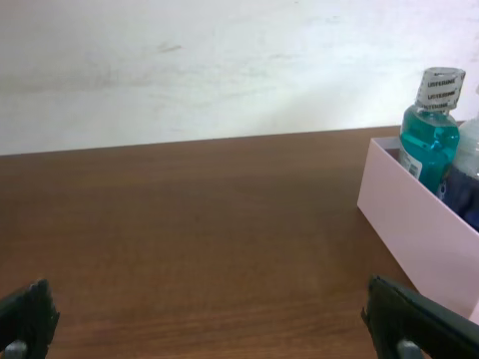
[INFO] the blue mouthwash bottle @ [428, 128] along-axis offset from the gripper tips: 8.5 inches.
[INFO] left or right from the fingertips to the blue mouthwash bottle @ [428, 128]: Right.
